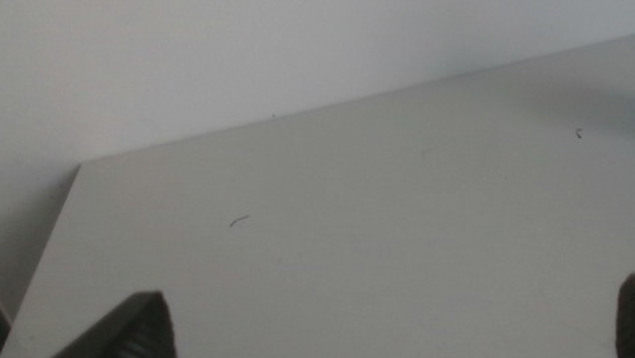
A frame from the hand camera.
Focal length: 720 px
Question: Checking: how far is the spot at (557, 148) from my camera right now?
Answer: ~518mm.

Question: Please tell me the depth of the spot at (223, 55) as seen from the camera.
Answer: ~634mm.

Question: Depth of the spot at (335, 251) from the viewer?
Answer: ~473mm.

Question: What distance separates the spot at (480, 162) from the spot at (435, 93)?
Answer: ~133mm.

Question: camera to the spot at (435, 93) distance pls
Answer: ~640mm.

Question: Work out how far the spot at (480, 162) is from the camera's viewpoint.
Answer: ~525mm.

Question: The spot at (193, 267) — depth?
Answer: ~496mm.

Question: What's the camera depth reading for the spot at (359, 352)?
Answer: ~389mm.

